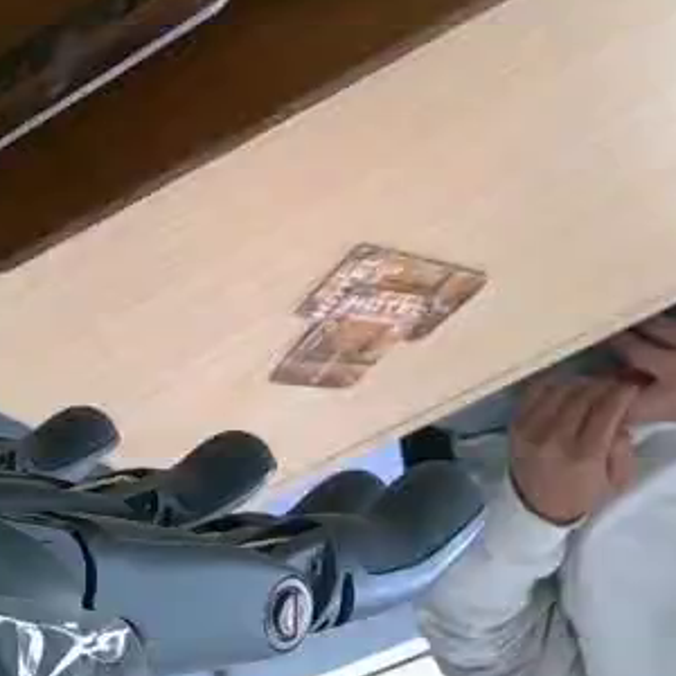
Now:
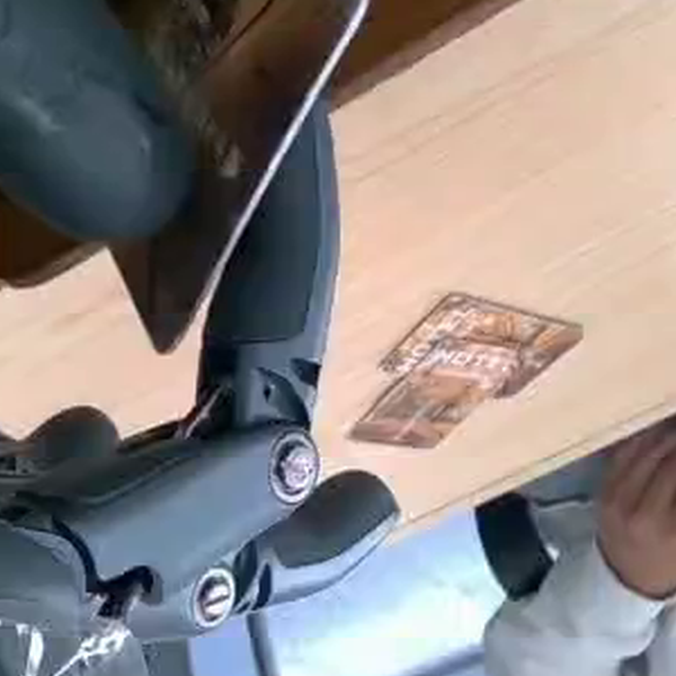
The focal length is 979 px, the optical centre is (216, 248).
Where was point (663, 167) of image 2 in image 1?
[553, 127]
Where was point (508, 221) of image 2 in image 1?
[411, 178]
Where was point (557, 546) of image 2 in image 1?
[478, 474]
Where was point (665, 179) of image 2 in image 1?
[556, 137]
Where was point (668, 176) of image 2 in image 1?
[558, 135]
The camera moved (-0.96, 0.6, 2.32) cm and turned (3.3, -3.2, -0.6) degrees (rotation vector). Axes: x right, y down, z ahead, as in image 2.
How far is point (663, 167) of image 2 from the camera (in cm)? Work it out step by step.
Match in image 1: (553, 127)
Lens distortion: small
Corrected for the turn = (553, 127) rotated by (-3.3, 3.2, 0.6) degrees = (614, 186)
Disparity in x = 614 - 663 = -49 px
Pixels from centre = 614 - 216 = 398 px
Depth = (focal length × move right - pixels from centre × move ahead) / disparity = (979 × (-0.96) - 398 × 2.32) / (-49) = (-939.84 - 923.36) / (-49) = -1863.2 / (-49) = 38.0 cm
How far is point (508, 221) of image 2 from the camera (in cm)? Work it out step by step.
Match in image 1: (411, 178)
Lens distortion: small
Corrected for the turn = (411, 178) rotated by (-3.3, 3.2, 0.6) degrees = (468, 236)
Disparity in x = 468 - 508 = -40 px
Pixels from centre = 468 - 216 = 252 px
Depth = (focal length × move right - pixels from centre × move ahead) / disparity = (979 × (-0.96) - 252 × 2.32) / (-40) = (-939.84 - 584.64) / (-40) = -1524.48 / (-40) = 38.1 cm
